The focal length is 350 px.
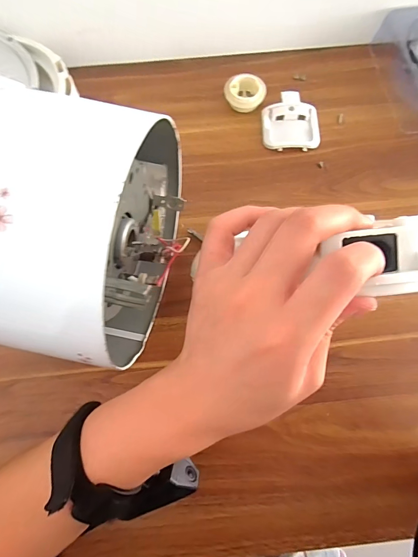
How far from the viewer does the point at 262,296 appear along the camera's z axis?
0.169 m

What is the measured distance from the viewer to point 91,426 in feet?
0.777

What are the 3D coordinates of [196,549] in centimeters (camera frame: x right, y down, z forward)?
(-1.1, 24.5, 31.5)

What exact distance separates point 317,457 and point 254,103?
427 millimetres

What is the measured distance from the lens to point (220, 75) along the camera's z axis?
50.4 centimetres

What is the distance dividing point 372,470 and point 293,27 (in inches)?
23.25

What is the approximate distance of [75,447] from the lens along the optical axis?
22.8 centimetres

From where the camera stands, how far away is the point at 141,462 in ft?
0.723

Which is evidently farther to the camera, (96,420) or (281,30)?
(281,30)

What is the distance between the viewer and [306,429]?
342 mm

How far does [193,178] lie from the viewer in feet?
1.415

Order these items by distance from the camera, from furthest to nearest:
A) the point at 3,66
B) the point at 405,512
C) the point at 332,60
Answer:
the point at 332,60 → the point at 3,66 → the point at 405,512

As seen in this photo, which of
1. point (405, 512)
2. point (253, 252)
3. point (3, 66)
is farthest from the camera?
point (3, 66)

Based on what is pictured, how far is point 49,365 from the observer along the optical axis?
0.367 meters

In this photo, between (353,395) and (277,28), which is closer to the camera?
(353,395)

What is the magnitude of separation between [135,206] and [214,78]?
0.971 ft

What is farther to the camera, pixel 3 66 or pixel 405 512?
pixel 3 66

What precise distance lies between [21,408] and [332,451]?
1.016 ft

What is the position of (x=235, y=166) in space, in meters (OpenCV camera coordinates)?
(0.034, -0.143, 0.446)

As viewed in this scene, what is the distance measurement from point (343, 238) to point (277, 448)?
9.35 inches

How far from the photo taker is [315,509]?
323 millimetres

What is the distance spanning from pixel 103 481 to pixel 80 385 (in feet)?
0.496

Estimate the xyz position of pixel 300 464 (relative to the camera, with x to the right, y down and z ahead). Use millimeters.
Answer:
(87, 177, 333)
